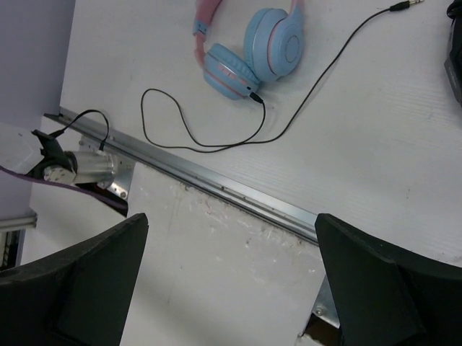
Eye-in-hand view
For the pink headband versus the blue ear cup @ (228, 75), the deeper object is the pink headband.
